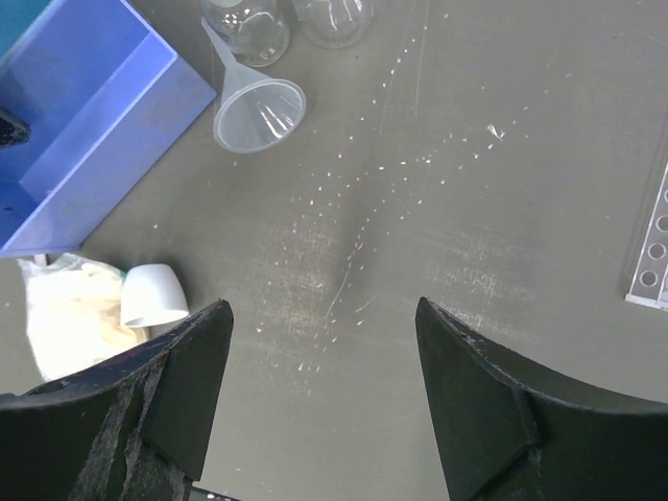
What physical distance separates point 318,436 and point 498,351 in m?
0.240

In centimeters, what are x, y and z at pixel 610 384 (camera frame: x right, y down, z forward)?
(19.3, 9.1, 28.2)

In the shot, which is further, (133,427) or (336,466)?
(336,466)

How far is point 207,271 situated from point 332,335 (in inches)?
4.16

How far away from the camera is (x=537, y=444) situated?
6.4 centimetres

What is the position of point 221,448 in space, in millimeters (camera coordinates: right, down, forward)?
(-86, 150, 313)

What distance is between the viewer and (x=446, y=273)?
0.291 metres

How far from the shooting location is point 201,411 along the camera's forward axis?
11.4cm

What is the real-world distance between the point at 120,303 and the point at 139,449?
253 mm

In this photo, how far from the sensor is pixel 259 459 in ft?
1.017

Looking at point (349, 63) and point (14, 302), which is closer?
point (349, 63)

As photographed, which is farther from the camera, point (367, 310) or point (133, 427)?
point (367, 310)

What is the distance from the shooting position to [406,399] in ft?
0.975

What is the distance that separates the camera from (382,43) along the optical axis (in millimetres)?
289

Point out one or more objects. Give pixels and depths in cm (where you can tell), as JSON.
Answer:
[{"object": "small white cup", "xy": [153, 295], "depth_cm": 27.7}, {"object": "clear funnel", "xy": [259, 110]}]

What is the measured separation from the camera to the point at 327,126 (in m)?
0.295

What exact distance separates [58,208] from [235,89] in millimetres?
144

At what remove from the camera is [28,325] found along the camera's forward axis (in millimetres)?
294
